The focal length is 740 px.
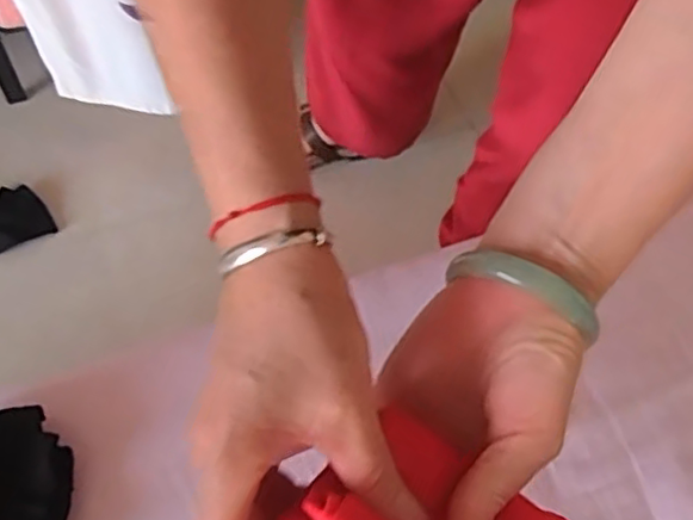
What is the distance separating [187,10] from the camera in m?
0.270

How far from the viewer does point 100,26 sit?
0.905 metres

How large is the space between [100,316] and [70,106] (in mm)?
327

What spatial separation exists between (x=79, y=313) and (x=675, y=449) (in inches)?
31.74

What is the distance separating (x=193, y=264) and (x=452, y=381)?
2.774 feet

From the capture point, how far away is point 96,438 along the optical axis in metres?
0.419

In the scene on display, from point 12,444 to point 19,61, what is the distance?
0.859m

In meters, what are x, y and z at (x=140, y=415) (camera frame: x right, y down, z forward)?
(-0.123, 0.093, 0.433)

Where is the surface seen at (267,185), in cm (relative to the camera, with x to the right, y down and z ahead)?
(-2.9, -2.7, 27.1)

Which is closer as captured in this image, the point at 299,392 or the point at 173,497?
the point at 299,392

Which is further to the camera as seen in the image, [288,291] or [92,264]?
[92,264]

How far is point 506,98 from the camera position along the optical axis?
64.8cm

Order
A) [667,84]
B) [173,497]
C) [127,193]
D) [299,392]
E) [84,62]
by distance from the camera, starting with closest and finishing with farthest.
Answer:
1. [299,392]
2. [667,84]
3. [173,497]
4. [84,62]
5. [127,193]

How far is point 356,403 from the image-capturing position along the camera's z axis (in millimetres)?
259

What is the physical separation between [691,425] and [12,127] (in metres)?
1.013

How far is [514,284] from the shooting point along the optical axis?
1.003 ft

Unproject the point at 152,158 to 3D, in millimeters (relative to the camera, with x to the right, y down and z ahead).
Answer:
(-294, -153, 1115)

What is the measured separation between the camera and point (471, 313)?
12.34 inches

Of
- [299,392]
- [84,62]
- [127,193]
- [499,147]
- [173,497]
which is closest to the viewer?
[299,392]

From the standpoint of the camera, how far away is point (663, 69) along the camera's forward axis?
293 millimetres

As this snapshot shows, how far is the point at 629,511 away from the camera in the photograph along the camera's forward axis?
41.9 cm
